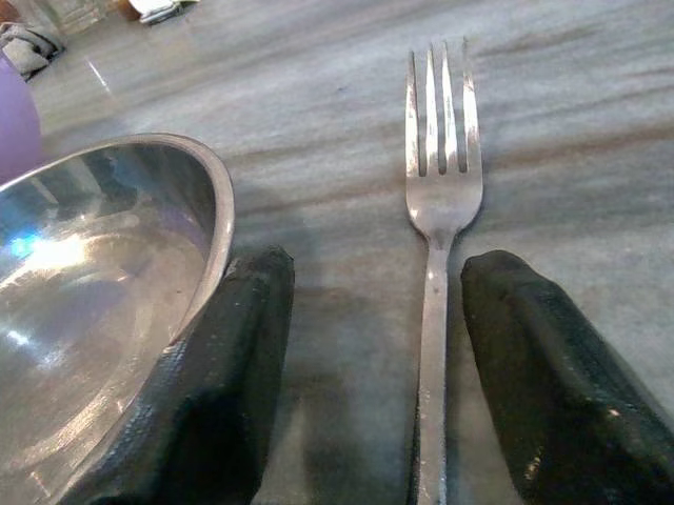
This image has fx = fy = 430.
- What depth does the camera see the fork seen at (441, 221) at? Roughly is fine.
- 5 inches
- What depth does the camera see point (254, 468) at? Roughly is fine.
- 3 inches
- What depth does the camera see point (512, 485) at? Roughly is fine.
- 3 inches
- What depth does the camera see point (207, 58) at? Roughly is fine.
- 11 inches
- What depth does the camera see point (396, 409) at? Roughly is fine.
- 3 inches
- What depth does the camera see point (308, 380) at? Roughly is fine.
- 4 inches
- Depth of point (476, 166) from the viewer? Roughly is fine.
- 5 inches
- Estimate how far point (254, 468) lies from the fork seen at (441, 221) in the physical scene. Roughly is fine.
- 3 inches
